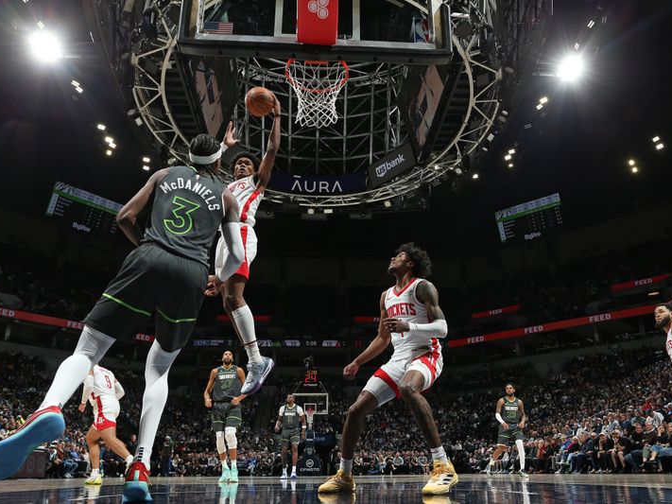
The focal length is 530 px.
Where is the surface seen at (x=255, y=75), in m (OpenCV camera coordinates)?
(-2.74, -6.03, 18.18)

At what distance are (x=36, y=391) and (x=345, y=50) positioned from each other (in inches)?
915

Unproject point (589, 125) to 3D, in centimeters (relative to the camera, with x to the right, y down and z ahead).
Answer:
(1156, -578, 2477)

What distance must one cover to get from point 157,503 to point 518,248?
115 feet

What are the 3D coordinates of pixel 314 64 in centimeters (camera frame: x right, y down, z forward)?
(-64, -553, 1578)

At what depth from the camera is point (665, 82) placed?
21.3 m

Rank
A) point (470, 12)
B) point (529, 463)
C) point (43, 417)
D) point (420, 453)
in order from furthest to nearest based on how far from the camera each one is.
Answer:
point (420, 453) → point (529, 463) → point (470, 12) → point (43, 417)

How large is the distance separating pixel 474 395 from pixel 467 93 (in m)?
20.5

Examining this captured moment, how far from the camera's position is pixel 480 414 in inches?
1082

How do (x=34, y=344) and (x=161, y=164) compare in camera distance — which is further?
(x=34, y=344)

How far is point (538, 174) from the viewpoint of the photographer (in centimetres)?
2967

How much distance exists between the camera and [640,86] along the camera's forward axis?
71.0 feet

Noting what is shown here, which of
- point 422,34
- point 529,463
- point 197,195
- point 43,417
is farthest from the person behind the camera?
point 529,463

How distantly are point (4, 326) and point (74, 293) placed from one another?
388 centimetres

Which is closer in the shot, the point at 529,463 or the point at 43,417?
the point at 43,417

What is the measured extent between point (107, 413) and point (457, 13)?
10688 mm

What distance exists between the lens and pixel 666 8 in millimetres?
16982

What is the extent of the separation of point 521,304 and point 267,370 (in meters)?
29.8

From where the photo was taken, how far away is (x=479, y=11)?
39.3 ft

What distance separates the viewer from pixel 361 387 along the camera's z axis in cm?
3256

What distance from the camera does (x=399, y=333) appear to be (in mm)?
4753

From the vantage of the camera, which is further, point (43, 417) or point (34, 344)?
point (34, 344)

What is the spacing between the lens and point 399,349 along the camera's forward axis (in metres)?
4.90
